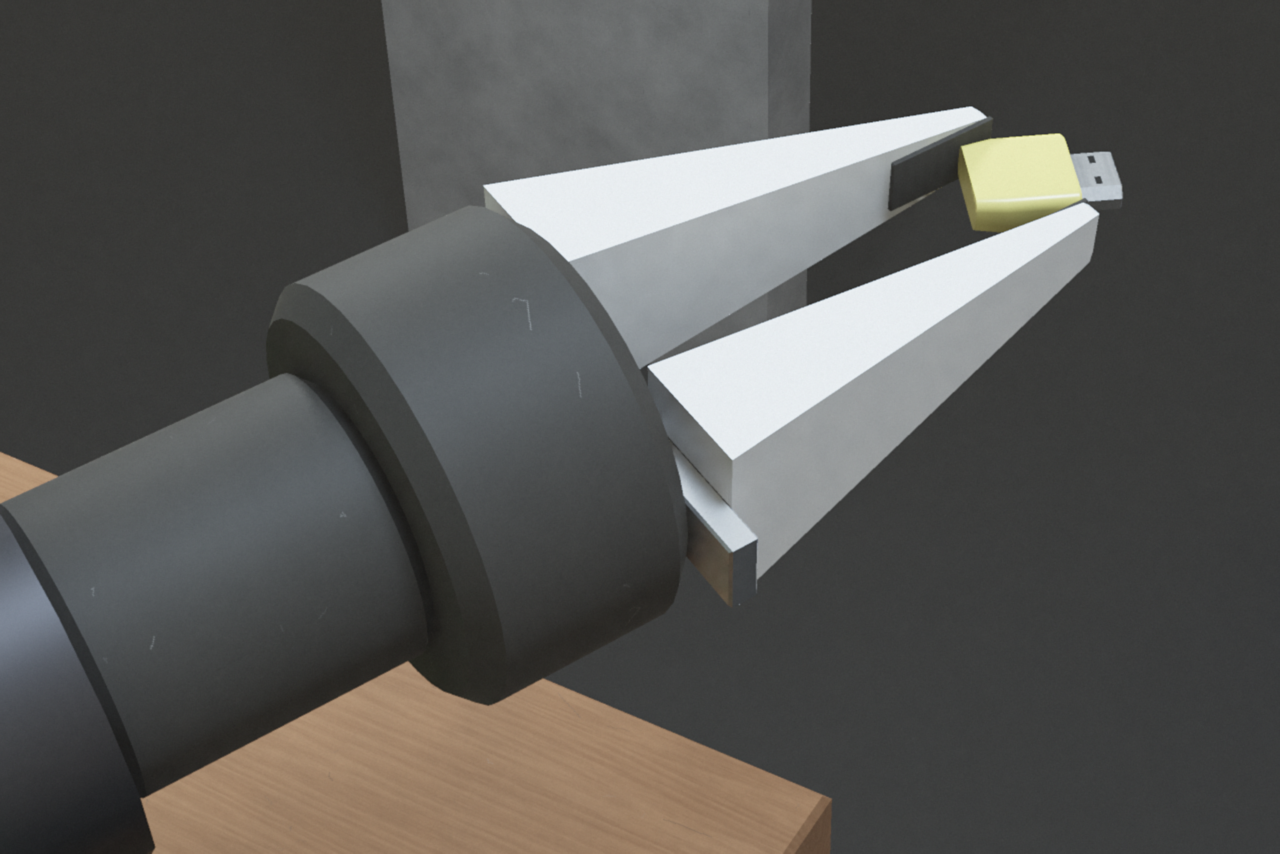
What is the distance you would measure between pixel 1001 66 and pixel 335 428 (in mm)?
1836

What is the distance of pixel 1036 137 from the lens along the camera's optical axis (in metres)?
0.463

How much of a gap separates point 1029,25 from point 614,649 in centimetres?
90.6

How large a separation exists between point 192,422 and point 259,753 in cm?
27.1

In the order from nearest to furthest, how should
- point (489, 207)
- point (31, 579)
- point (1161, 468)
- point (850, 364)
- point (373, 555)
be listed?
point (31, 579) < point (373, 555) < point (850, 364) < point (489, 207) < point (1161, 468)

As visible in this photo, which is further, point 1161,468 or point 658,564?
point 1161,468

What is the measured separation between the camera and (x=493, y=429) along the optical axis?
14.76 inches

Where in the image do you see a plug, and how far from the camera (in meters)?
[1032, 180], 0.455 meters

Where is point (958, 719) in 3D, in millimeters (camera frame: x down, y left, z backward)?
(193, -210, -1524)

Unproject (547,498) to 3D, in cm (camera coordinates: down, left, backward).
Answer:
(1.2, 1.5, -37.8)

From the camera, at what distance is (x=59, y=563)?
0.366 metres

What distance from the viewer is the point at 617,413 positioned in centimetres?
38.2

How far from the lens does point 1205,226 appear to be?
1.942 m

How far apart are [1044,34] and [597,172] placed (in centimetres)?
182.1

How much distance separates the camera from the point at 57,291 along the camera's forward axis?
6.313 ft

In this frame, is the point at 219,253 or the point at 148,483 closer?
the point at 148,483

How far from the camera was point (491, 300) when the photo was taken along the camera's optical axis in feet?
1.261

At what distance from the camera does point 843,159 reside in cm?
45.0
